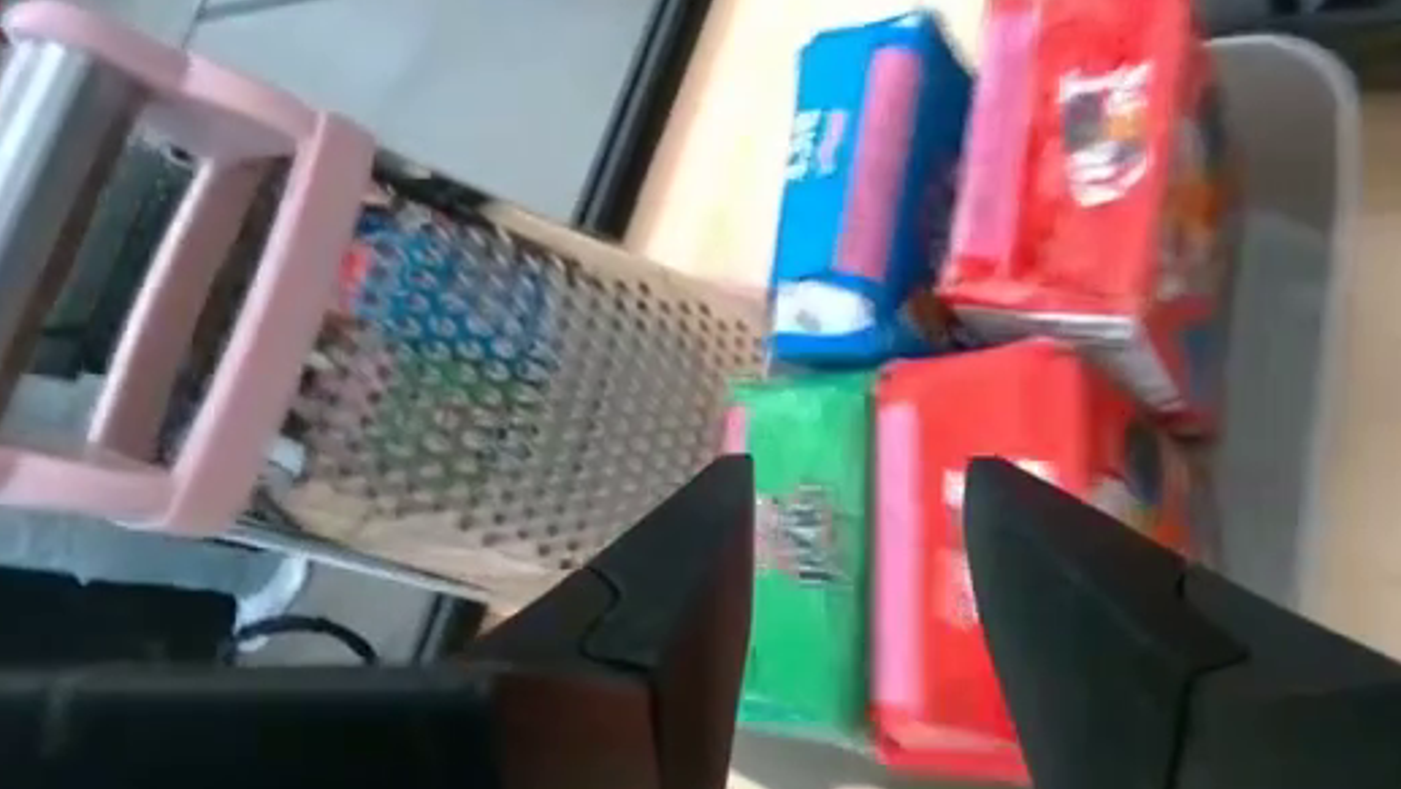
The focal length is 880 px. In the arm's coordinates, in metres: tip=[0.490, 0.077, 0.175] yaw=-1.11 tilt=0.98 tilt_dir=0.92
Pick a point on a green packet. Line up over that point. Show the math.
Green packet: pixel (806, 519)
Spot straight below the gripper: (1179, 668)
Error right in the picture ≈ -0.039 m
Error up in the picture ≈ 0.017 m
Picture right, in the arm's axes = (cos(yaw), sin(yaw)) = (cos(-1.11), sin(-1.11)) = (0.445, -0.896)
Picture up, in the arm's axes = (-sin(yaw), cos(yaw)) = (0.896, 0.445)
Move = error right × picture right + error up × picture up = -0.039 × (0.445, -0.896) + 0.017 × (0.896, 0.445) = (-0.002, 0.043) m
Target = tip + move = (0.490, 0.077) + (-0.002, 0.043) = (0.488, 0.120) m
Length of the move = √((-0.002)² + 0.043²) = 0.043 m
Lined up before the move (within 0.02 m)? 0.043 ≥ 0.02, so no
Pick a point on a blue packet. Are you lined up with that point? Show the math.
Blue packet: pixel (860, 196)
Spot straight below the gripper: (1179, 668)
Error right in the picture ≈ -0.019 m
Error up in the picture ≈ 0.081 m
Picture right, in the arm's axes = (cos(yaw), sin(yaw)) = (cos(-1.11), sin(-1.11)) = (0.445, -0.896)
Picture up, in the arm's axes = (-sin(yaw), cos(yaw)) = (0.896, 0.445)
Move = error right × picture right + error up × picture up = -0.019 × (0.445, -0.896) + 0.081 × (0.896, 0.445) = (0.064, 0.053) m
Target = tip + move = (0.490, 0.077) + (0.064, 0.053) = (0.554, 0.130) m
Length of the move = √(0.064² + 0.053²) = 0.083 m
Lined up (within 0.02 m)? 0.083 ≥ 0.02, so no
